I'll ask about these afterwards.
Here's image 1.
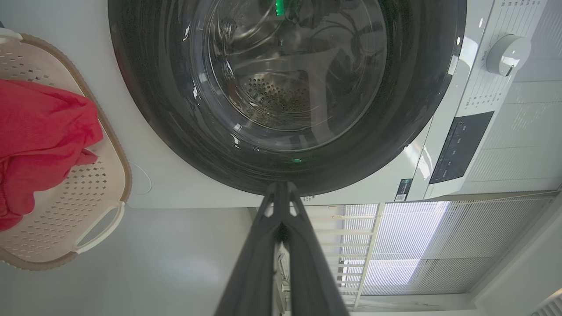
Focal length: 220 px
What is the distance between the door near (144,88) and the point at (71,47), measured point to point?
The distance of the door near (144,88) from the point at (71,47) is about 0.138m.

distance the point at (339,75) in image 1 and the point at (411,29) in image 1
The point at (339,75) in image 1 and the point at (411,29) in image 1 are 0.110m apart.

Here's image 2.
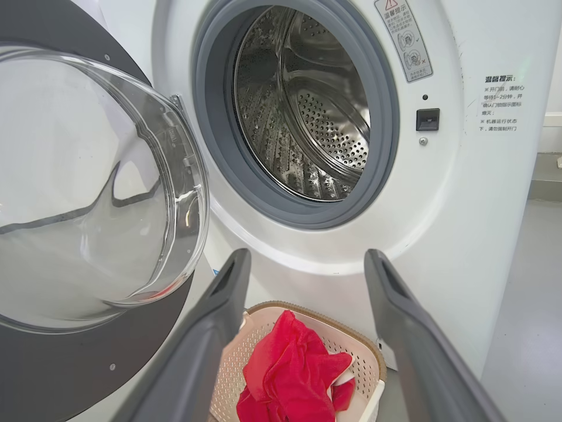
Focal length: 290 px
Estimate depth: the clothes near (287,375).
The range from the camera to the clothes near (287,375) is 0.412m.

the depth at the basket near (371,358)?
Measured from the camera, the basket near (371,358) is 0.427m away.

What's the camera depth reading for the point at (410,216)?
The scene depth at the point at (410,216) is 0.342m.

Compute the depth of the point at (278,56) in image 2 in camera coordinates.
In camera coordinates, the point at (278,56) in image 2 has a depth of 0.638m.

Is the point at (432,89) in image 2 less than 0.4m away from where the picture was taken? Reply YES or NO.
YES

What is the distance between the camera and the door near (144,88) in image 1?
The camera is separated from the door near (144,88) in image 1 by 0.321m.

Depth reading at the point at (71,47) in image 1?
The scene depth at the point at (71,47) in image 1 is 0.314m.

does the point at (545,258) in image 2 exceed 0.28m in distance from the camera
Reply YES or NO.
YES

